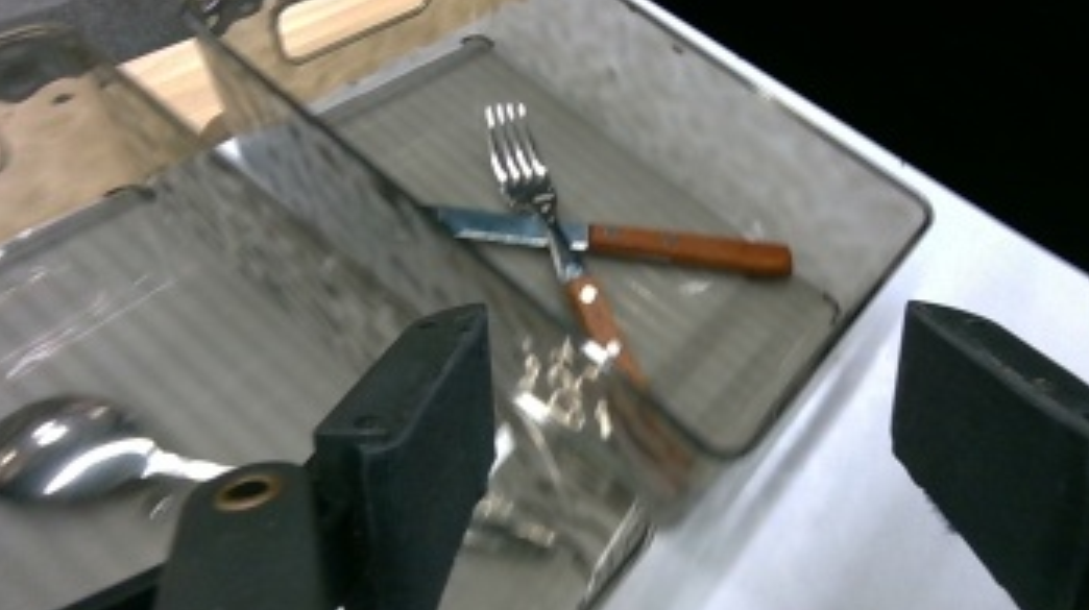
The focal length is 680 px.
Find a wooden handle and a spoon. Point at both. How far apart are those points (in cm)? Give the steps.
Wooden handle: pixel (693, 248), depth ≈ 31.8 cm
Spoon: pixel (67, 448), depth ≈ 21.6 cm
Gap in the image plane ≈ 22.1 cm
Depth gap = 31.8 - 21.6 = 10.2 cm
Straight-line distance = √(gap in the image plane² + depth gap²) = √(22.1² + 10.2²) = 24.3 cm
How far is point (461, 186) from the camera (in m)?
0.325
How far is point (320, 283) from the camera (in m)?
0.228
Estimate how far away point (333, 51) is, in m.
0.318
